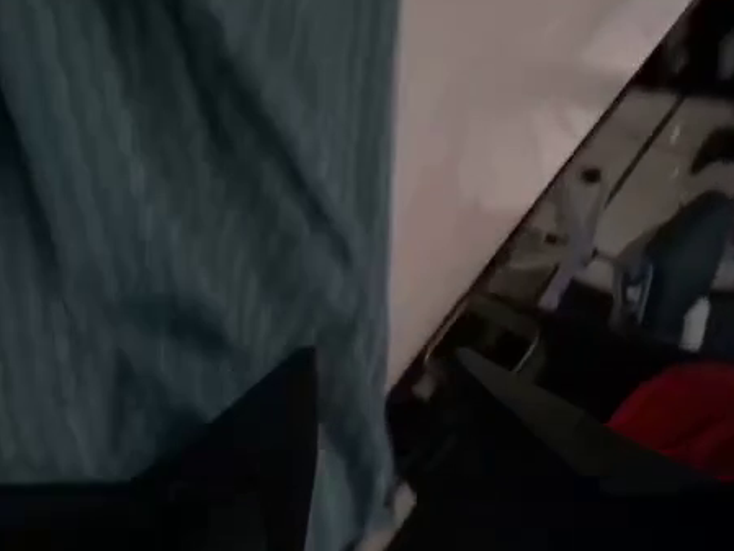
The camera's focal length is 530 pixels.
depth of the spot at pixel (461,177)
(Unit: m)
0.252 metres
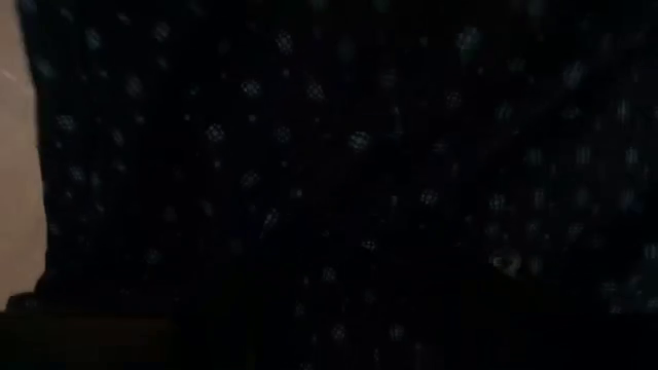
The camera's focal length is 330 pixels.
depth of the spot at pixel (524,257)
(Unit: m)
0.127 metres
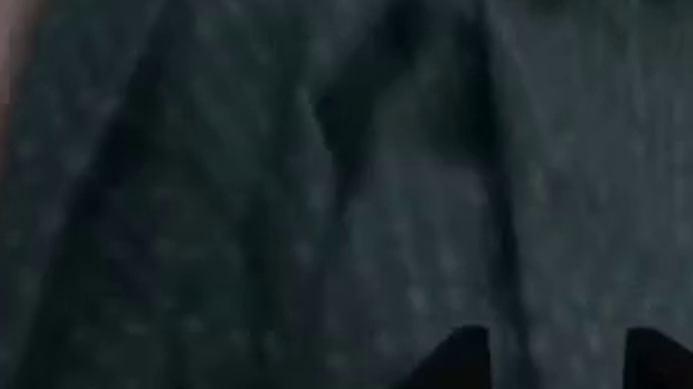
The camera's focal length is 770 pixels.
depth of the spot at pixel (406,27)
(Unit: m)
0.194 metres
